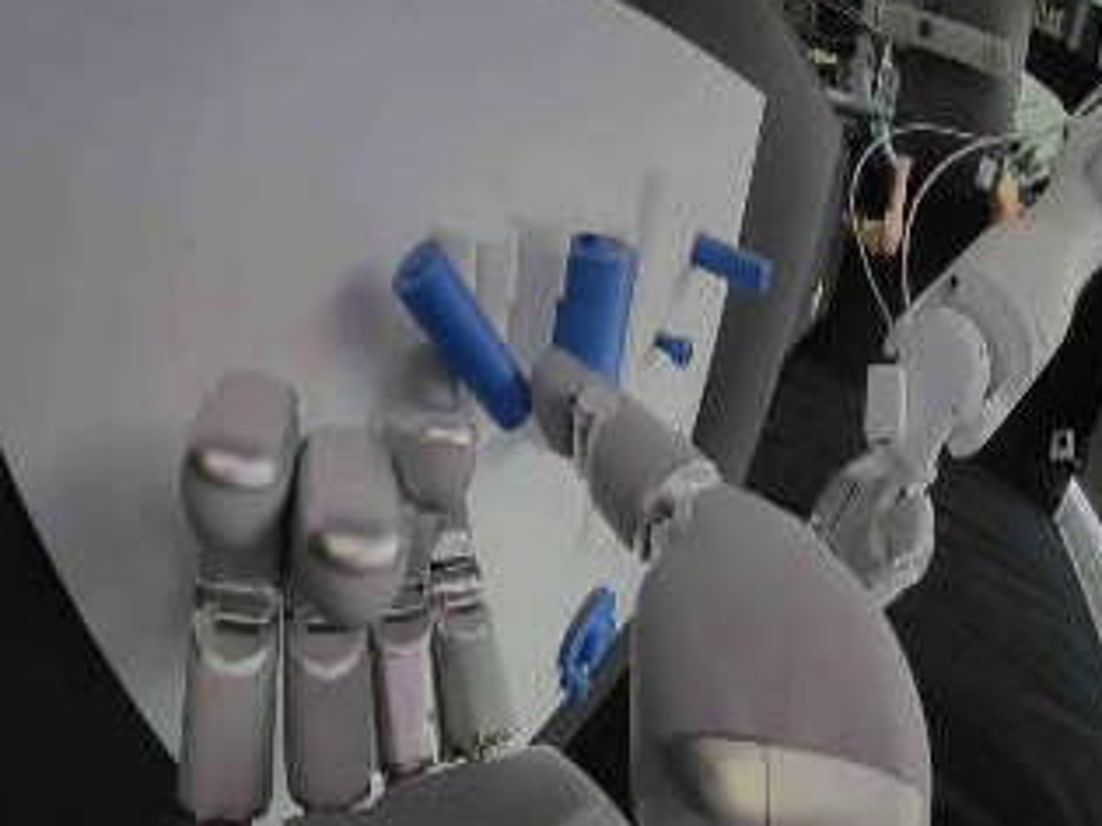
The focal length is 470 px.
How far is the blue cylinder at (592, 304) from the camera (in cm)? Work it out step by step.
Actual size ≈ 2.2 cm
Opposite edges: (562, 300), (628, 310)
Size in the image = sqrt((628 - 562)^2 + (310 - 300)^2) = 67 px
Distance = focal length * actual size / size in the image = 470 * 2.2 / 67 = 15.4 cm
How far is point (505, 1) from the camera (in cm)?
10.2
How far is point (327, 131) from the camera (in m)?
0.086
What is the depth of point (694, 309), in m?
0.274
